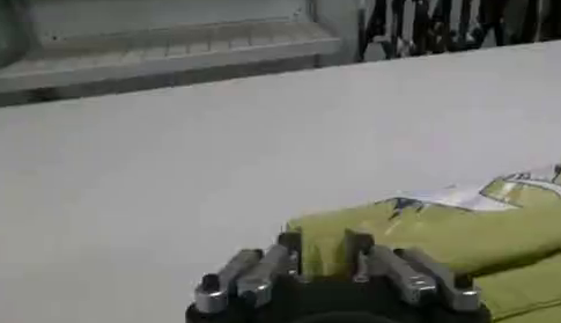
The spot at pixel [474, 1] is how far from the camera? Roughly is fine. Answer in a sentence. Seen from the camera, the spot at pixel [474, 1] lies at a depth of 4 feet.
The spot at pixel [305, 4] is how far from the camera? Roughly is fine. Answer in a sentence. Seen from the camera, the spot at pixel [305, 4] lies at a depth of 4 feet.
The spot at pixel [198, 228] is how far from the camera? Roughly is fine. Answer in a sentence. Seen from the camera, the spot at pixel [198, 228] lies at a depth of 1 foot.
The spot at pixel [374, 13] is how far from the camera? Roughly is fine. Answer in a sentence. Seen from the camera, the spot at pixel [374, 13] lies at a depth of 4 feet.
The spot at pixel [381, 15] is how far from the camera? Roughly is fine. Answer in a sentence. Seen from the camera, the spot at pixel [381, 15] lies at a depth of 4 feet.
